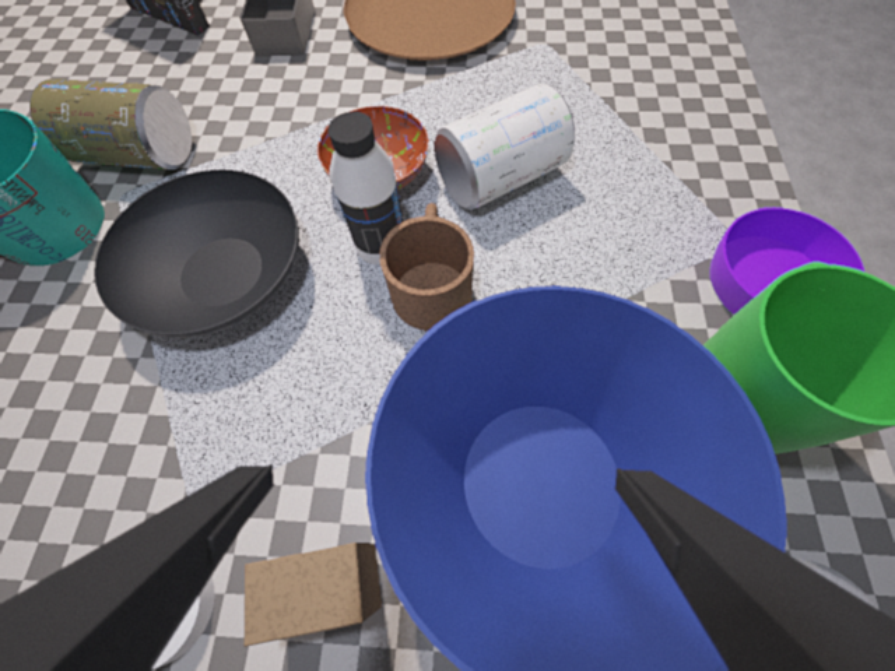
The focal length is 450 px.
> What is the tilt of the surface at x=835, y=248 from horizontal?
Approximately 84°.
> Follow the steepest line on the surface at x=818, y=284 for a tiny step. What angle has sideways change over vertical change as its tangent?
Approximately 0°.
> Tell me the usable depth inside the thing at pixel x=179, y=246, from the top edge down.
Approximately 4.0 cm.
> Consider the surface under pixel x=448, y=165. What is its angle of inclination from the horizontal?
Approximately 90°.
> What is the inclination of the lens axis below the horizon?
Approximately 65°.
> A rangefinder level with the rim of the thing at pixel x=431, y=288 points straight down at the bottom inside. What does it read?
Approximately 5.8 cm.
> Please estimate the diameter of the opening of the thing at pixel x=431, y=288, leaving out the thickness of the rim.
Approximately 6.3 cm.
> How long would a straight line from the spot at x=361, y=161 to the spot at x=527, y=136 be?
Approximately 15.1 cm.
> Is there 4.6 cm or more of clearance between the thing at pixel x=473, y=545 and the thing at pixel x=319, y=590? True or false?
False.
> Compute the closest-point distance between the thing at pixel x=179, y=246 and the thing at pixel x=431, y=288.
Approximately 7.4 cm.
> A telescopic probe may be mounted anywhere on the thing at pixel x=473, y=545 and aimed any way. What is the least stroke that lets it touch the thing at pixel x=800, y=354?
Approximately 0.5 cm.
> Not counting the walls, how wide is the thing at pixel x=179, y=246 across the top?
Approximately 16.0 cm.
